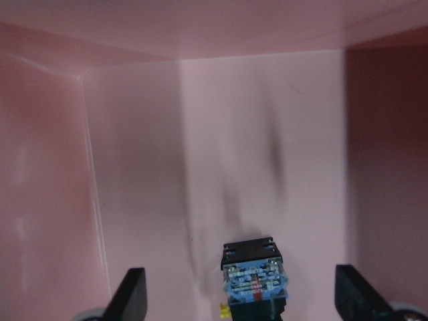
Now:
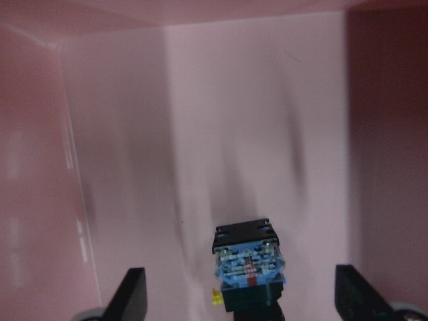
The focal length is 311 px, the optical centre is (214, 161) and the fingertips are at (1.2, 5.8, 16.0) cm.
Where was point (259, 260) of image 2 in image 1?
[265, 277]
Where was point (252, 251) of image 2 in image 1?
[258, 269]
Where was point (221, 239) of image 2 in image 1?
[229, 256]
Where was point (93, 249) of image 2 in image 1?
[106, 254]
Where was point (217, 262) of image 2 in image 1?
[225, 278]
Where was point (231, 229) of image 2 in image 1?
[238, 247]
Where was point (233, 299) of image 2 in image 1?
[240, 313]
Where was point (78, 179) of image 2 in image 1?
[94, 188]
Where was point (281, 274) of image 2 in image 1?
[284, 290]
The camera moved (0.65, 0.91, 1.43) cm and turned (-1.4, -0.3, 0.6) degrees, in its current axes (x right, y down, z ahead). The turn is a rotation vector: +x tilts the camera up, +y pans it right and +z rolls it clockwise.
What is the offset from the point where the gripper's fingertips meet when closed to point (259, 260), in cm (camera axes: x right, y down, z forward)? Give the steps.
Match in image 1: (265, 277)
Lens distortion: small
With the camera's turn undone = (265, 277) rotated by (1.4, 0.3, -0.6) degrees = (267, 268)
Shift in x = 267 − 259 = 8 px, too small to triangulate
Depth ≈ 16.0 cm
Right of the camera = (x − centre x) × depth ÷ focal length = (259 − 214) × 16.0 ÷ 311 = 2.3 cm
Down from the camera = (y − centre y) × depth ÷ focal length = (260 − 161) × 16.0 ÷ 311 = 5.1 cm
From the fingertips = (right, down, depth) − fingertips = (2.3, 5.1, 16.0) − (1.2, 5.8, 16.0) = (1.1, -0.7, 0.0) cm
Between the fingers? yes
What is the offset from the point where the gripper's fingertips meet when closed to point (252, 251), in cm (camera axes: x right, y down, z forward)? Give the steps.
Match in image 1: (258, 269)
Lens distortion: small
With the camera's turn undone = (258, 269) rotated by (1.4, 0.3, -0.6) degrees = (260, 260)
Shift in y = 260 − 251 = 9 px, too small to triangulate
Depth ≈ 15.9 cm
Right of the camera = (x − centre x) × depth ÷ focal length = (252 − 214) × 15.9 ÷ 311 = 1.9 cm
Down from the camera = (y − centre y) × depth ÷ focal length = (251 − 161) × 15.9 ÷ 311 = 4.6 cm
From the fingertips = (right, down, depth) − fingertips = (1.9, 4.6, 15.9) − (1.2, 5.8, 16.0) = (0.7, -1.2, -0.1) cm
Between the fingers? maybe
